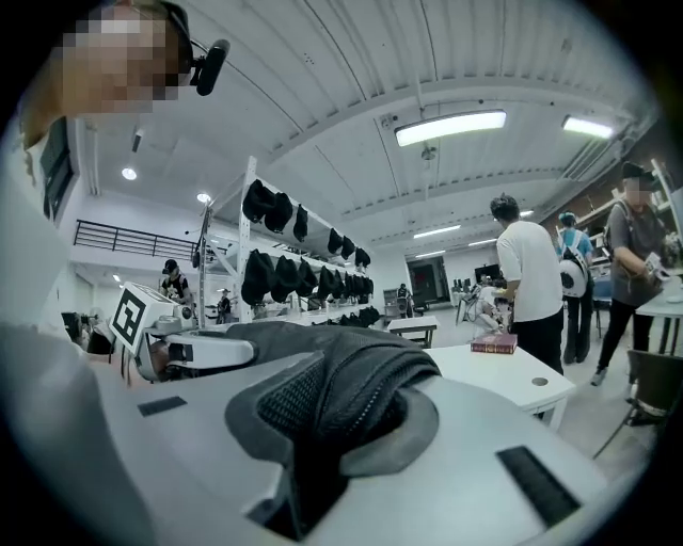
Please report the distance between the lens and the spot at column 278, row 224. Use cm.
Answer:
about 89.9 cm
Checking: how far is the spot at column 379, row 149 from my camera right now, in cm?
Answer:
about 173.1 cm
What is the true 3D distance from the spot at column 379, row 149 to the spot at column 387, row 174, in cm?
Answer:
about 54.0 cm
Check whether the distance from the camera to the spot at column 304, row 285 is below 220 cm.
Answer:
yes
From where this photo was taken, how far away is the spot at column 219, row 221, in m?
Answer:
about 1.091 m
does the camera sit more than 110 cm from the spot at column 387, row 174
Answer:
yes
